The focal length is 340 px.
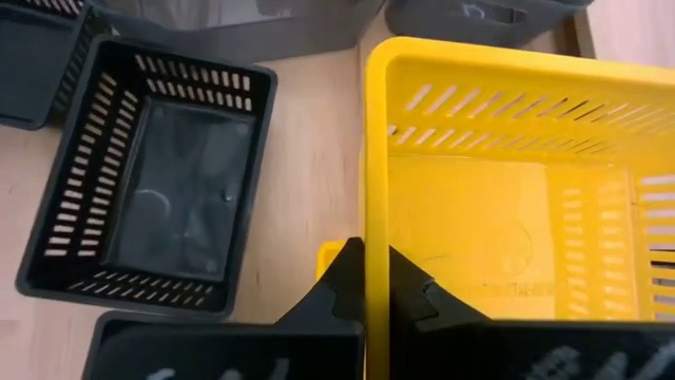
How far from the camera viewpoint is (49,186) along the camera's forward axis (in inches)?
7.37

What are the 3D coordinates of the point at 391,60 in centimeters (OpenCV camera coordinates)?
(1.5, -3.5, 9.0)

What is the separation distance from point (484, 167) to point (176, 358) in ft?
0.532

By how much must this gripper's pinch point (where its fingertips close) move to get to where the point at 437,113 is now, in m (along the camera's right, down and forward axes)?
(0.027, -0.047, 0.017)

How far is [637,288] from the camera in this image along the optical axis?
0.165m

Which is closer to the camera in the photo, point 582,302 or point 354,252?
point 354,252

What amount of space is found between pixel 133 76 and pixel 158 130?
39 mm

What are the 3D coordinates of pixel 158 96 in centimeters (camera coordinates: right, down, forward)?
(-13.4, -7.2, 25.6)

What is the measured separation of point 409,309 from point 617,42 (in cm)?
34.3

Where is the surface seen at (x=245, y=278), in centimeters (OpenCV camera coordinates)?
(-6.5, 6.2, 24.3)

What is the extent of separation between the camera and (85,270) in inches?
8.30

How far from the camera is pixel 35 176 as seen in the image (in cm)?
23.3

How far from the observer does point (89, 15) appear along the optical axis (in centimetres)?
21.9

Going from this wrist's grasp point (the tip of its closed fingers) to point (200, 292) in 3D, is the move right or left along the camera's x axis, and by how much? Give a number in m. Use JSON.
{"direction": "left", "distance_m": 0.097}

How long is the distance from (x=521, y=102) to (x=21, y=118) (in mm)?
295

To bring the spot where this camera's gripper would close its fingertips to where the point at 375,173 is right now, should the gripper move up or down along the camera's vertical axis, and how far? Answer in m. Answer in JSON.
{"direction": "up", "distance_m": 0.023}

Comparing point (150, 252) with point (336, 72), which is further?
point (336, 72)

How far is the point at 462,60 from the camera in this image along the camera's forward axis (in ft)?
0.307

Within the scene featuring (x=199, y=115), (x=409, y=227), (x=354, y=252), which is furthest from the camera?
(x=199, y=115)

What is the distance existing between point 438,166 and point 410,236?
0.037 m

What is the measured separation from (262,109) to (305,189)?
6.7cm

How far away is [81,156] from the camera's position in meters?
0.207

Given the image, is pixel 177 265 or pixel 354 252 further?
pixel 177 265

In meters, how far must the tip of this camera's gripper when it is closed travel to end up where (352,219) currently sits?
0.155

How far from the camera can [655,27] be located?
0.291 m

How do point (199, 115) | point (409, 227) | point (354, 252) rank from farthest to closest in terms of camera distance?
1. point (199, 115)
2. point (409, 227)
3. point (354, 252)

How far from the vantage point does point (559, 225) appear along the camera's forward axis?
6.61 inches
